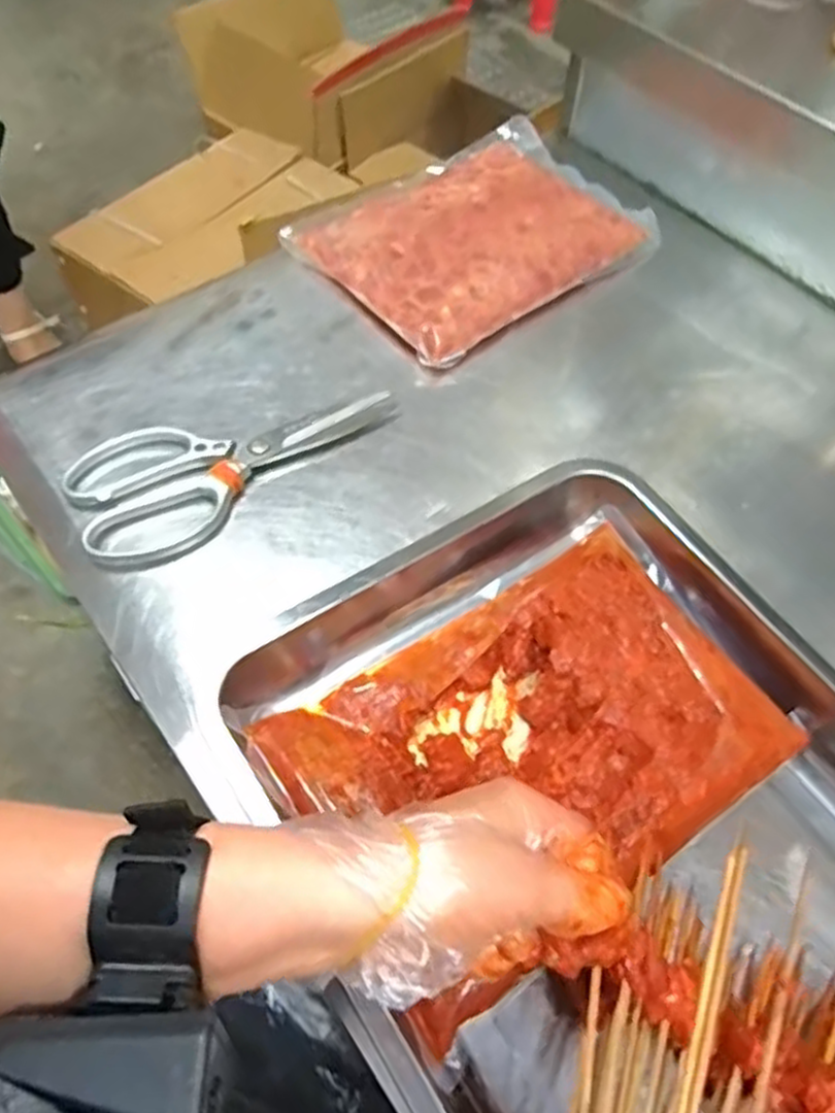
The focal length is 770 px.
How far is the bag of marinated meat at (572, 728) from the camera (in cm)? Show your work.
Edges: (288, 814), (654, 584)
Actual span ≈ 23.0 cm
Span in pixels = √((654 − 288)² + (814 − 584)²) = 432 px
Depth = focal length × actual span ÷ span in pixels = 770 × 23.0 ÷ 432 = 41.0 cm
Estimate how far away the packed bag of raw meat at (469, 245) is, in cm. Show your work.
Edges: (282, 241), (656, 227)
Actual span ≈ 31.8 cm
Span in pixels = √((656 − 282)² + (241 − 227)²) = 374 px
Depth = focal length × actual span ÷ span in pixels = 770 × 31.8 ÷ 374 = 65.5 cm
